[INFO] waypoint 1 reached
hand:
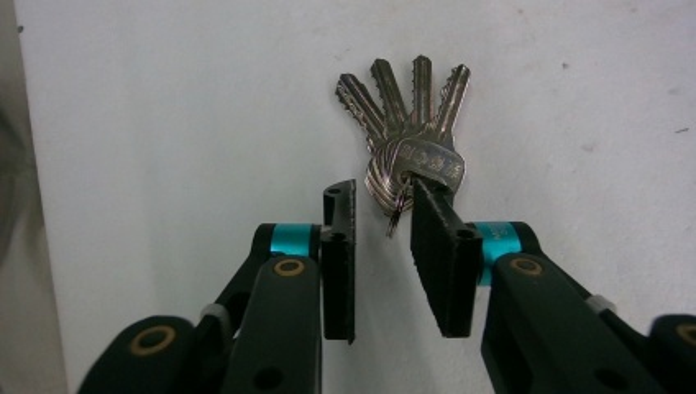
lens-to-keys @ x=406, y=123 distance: 4.9 inches
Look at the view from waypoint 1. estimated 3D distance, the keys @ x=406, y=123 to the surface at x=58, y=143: 5.2 inches
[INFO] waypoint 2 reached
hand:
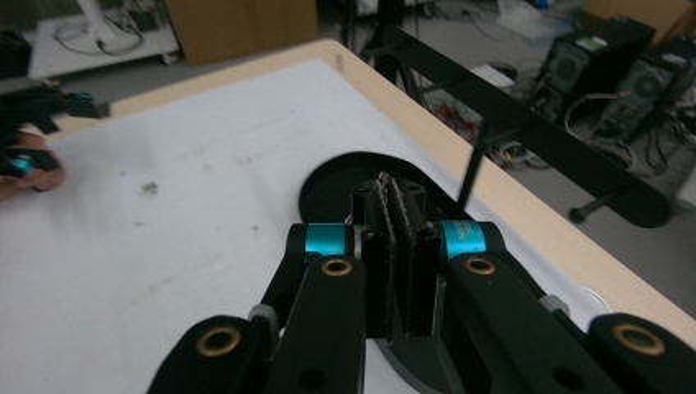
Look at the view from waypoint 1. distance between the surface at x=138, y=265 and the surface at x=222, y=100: 2.6 inches
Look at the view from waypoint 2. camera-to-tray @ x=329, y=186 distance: 17.3 inches
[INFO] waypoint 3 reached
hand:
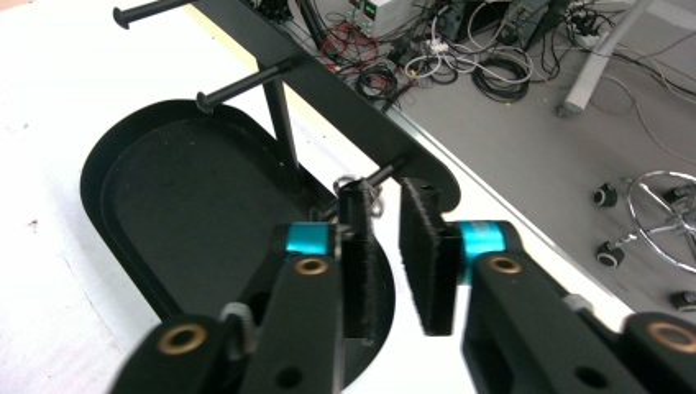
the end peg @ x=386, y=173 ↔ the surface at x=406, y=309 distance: 7.3 inches
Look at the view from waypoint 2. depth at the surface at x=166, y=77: 68.6 inches
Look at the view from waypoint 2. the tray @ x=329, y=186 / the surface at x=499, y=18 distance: 93.9 inches
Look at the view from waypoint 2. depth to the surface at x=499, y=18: 89.9 inches
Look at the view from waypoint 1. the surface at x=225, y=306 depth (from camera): 2.6 inches
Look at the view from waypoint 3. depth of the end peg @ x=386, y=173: 5.2 inches
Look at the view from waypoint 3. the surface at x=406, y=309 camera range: 11.2 inches
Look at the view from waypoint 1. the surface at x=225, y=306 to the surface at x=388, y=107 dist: 3.4 inches
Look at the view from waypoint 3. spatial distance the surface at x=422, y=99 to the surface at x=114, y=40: 45.5 inches
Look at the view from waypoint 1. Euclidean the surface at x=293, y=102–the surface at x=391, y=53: 1.7 inches
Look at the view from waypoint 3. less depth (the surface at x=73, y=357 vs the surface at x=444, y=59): The surface at x=73, y=357
